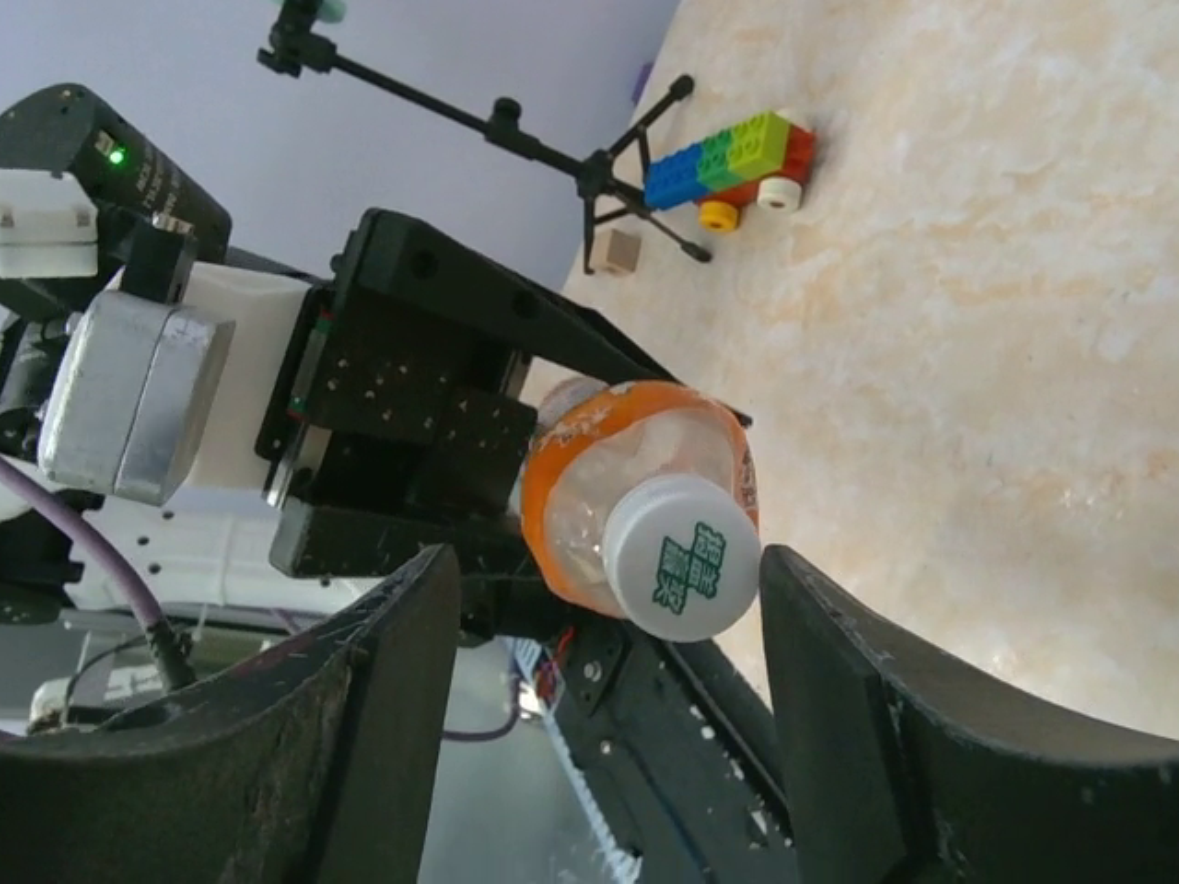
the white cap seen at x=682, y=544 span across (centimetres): 2.9
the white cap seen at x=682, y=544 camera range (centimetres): 14.9
